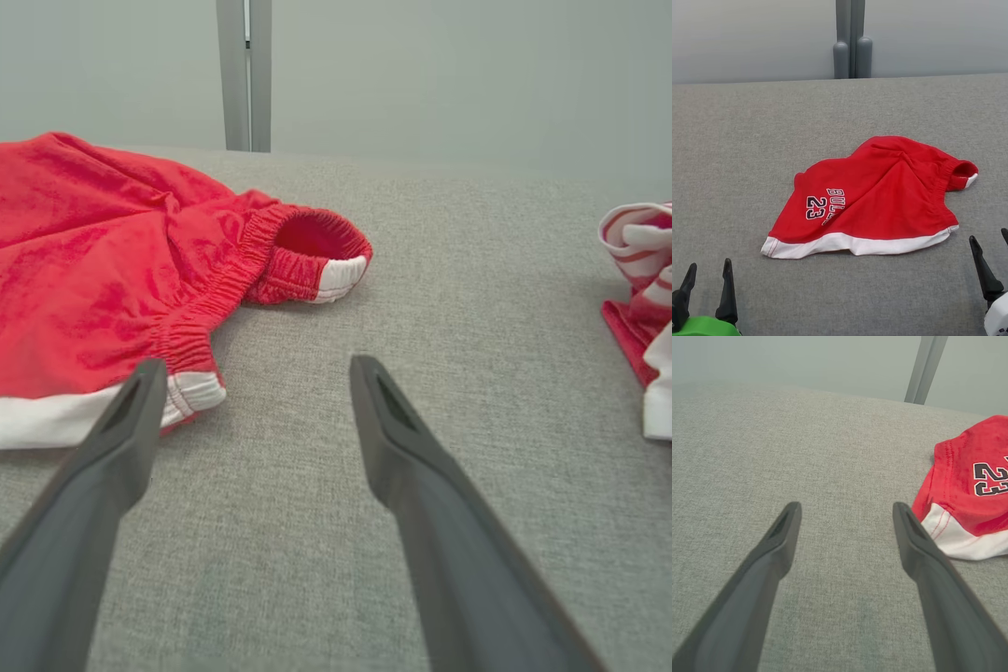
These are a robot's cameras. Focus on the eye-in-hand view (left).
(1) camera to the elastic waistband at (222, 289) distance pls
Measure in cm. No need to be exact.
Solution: 21 cm
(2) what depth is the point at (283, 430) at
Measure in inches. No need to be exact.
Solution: 7 in
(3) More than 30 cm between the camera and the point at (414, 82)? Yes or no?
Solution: yes
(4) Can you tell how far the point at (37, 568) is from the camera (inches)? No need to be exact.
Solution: 2 in
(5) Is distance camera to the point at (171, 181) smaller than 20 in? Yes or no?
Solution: yes
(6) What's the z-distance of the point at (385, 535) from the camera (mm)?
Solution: 163 mm
